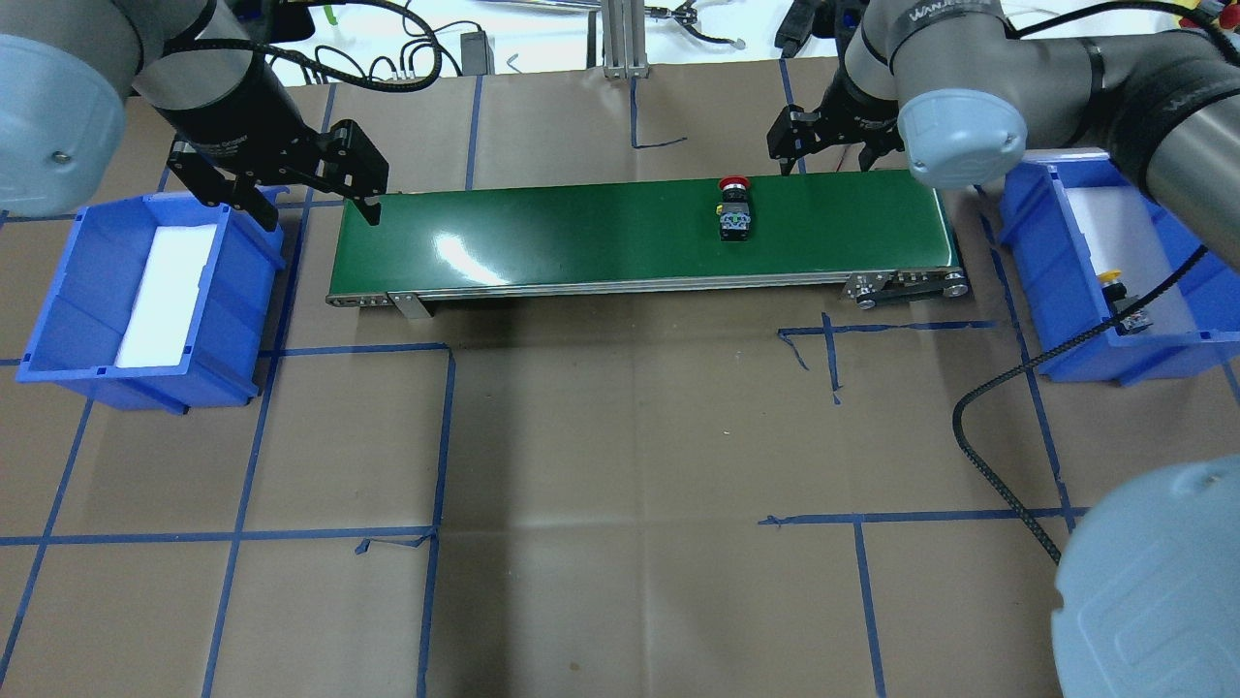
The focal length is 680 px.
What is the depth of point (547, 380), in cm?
86.7
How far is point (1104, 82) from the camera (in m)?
0.446
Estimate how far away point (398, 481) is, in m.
0.826
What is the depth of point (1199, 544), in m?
0.197
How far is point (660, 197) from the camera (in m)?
0.894
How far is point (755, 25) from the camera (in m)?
1.213
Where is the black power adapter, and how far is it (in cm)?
(478, 55), 121.0 cm
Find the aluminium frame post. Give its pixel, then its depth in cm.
(624, 35), 99.5 cm
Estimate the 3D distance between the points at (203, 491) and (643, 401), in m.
0.553
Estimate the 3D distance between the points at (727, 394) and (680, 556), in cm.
20.6
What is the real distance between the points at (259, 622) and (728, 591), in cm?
53.1
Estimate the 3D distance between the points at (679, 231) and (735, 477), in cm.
31.7
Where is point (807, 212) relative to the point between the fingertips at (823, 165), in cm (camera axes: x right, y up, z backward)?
0.9, -3.4, -10.1
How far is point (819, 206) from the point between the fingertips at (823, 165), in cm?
10.8
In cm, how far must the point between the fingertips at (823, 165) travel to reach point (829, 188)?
11.8
